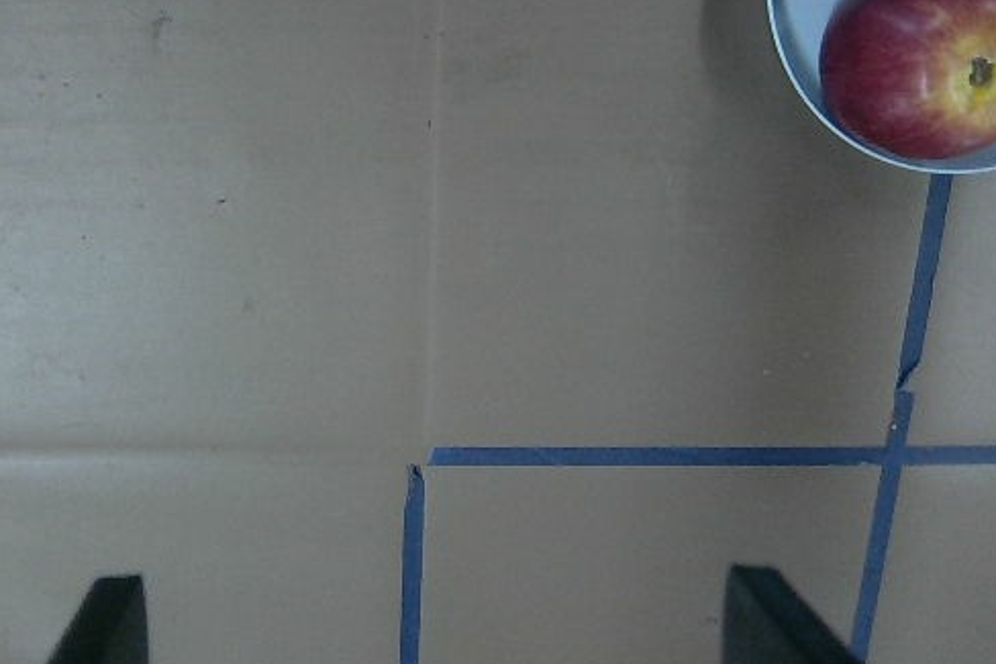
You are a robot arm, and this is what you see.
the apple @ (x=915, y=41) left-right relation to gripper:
right
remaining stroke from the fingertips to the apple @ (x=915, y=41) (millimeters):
197
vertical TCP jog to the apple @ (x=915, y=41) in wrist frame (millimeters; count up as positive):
+118
